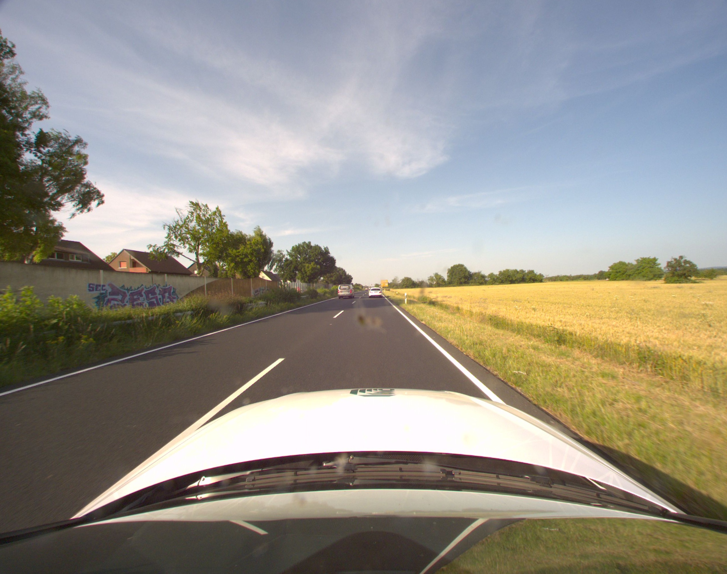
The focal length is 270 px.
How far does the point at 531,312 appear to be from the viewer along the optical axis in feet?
55.4

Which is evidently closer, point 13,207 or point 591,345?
point 591,345

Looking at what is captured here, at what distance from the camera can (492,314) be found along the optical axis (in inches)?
602

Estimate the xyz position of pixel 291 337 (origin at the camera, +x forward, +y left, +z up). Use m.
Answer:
(8.49, 2.41, -1.62)

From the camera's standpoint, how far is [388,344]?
23.9 feet

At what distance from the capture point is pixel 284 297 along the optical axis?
68.4 feet

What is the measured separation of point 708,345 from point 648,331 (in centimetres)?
230

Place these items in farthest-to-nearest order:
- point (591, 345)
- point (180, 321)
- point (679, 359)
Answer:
1. point (180, 321)
2. point (591, 345)
3. point (679, 359)

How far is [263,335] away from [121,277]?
19.8m

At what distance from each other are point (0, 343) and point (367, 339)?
7.51 m

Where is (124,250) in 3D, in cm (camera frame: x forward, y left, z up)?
(4985, 4463, 633)

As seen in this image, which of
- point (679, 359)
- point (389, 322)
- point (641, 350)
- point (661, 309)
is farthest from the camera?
point (661, 309)

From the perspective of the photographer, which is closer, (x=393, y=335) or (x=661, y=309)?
(x=393, y=335)

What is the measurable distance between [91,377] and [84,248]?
53956 mm

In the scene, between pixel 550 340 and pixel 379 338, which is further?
pixel 550 340

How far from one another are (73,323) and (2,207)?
15027 mm

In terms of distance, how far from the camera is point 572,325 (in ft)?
36.2

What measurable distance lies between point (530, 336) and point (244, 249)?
46.2 meters

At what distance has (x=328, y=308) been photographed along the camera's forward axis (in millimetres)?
20101

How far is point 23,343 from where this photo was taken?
17.8 ft

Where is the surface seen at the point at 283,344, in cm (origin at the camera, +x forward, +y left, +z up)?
(757, 235, -162)

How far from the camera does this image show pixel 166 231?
38741 mm

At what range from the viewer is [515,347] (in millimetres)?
6777
